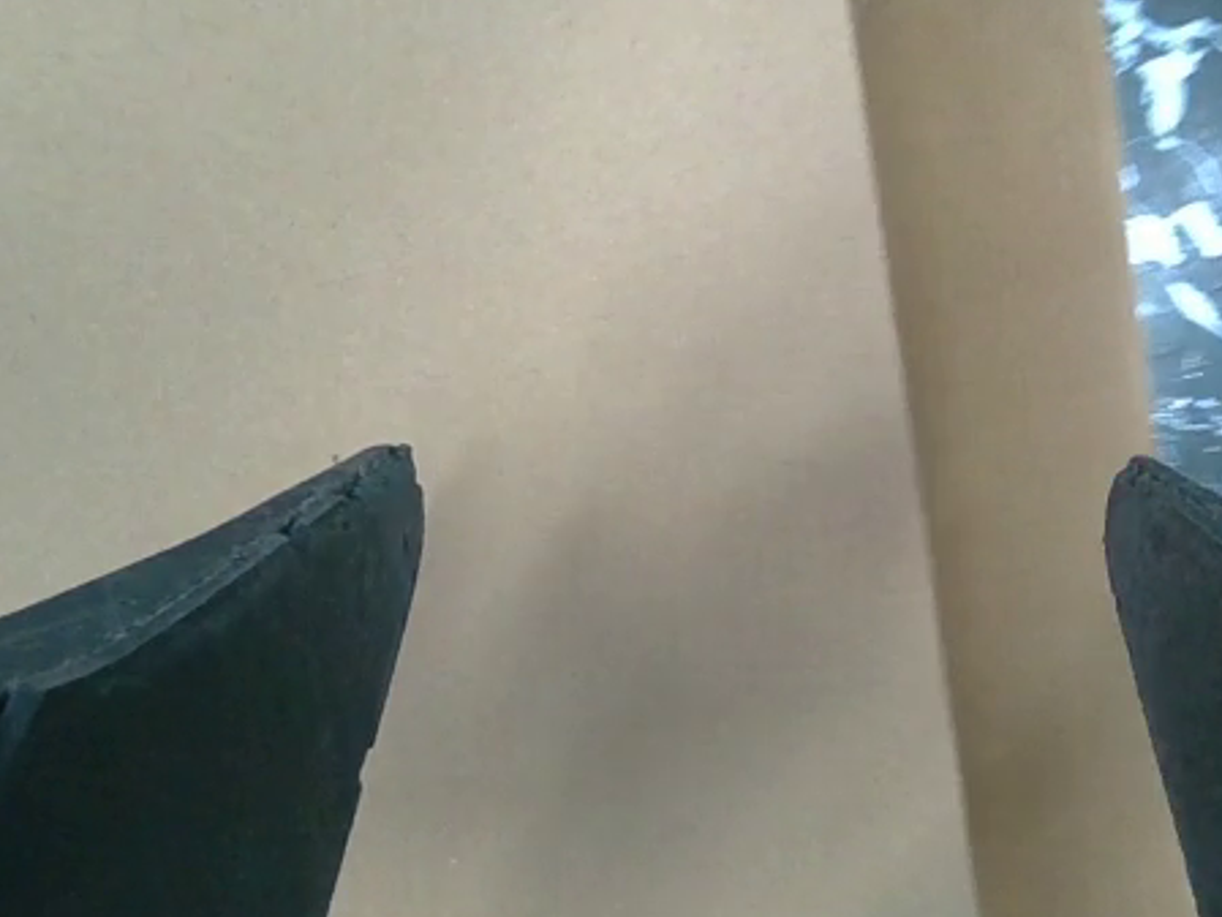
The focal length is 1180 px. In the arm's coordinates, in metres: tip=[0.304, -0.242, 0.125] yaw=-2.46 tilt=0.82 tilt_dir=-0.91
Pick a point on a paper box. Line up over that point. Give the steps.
Paper box: pixel (330, 126)
Going straight down, the gripper lands at: (757, 426)
Gap right in the image ≈ -0.069 m
Gap up in the image ≈ 0.048 m
Image right, in the arm's axes = (cos(yaw), sin(yaw)) = (cos(-2.46), sin(-2.46)) = (-0.777, -0.630)
Image up, in the arm's axes = (-sin(yaw), cos(yaw)) = (0.630, -0.777)
Move = gap right * image right + gap up * image up = -0.069 * (-0.777, -0.630) + 0.048 * (0.630, -0.777) = (0.084, 0.006) m
Goal = tip + move = (0.304, -0.242) + (0.084, 0.006) = (0.388, -0.236) m
Distance to move = sqrt(0.084^2 + 0.006^2) = 0.084 m
Lined up before the move (within 0.02 m)? 0.084 >= 0.02, so no
